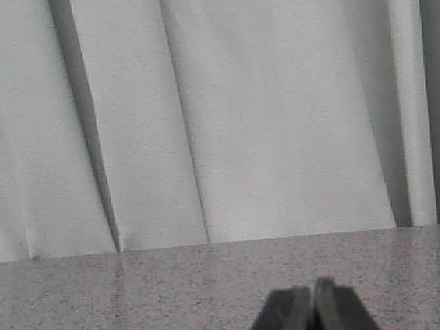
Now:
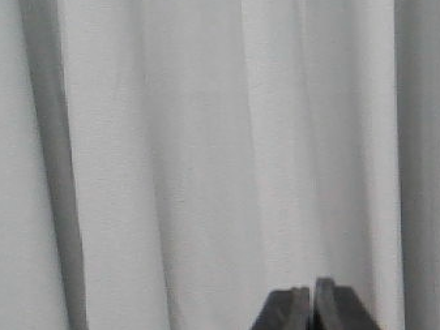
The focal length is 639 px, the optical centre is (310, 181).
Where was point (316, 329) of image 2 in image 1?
on the gripper
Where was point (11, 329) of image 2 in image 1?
out of view
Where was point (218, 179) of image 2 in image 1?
out of view
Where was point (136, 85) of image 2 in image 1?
out of view
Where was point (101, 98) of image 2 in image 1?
out of view
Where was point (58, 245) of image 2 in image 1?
out of view
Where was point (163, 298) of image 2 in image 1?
out of view
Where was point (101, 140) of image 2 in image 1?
out of view
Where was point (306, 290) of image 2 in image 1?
on the gripper
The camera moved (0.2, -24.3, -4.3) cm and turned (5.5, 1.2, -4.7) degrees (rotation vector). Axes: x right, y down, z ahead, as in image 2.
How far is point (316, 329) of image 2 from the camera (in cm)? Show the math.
Same point in image 1: it moves with the camera, so can't triangulate
Depth ≈ 11.0 cm
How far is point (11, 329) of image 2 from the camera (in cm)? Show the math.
Same point in image 1: out of view, so can't triangulate
Depth ≈ 63.5 cm
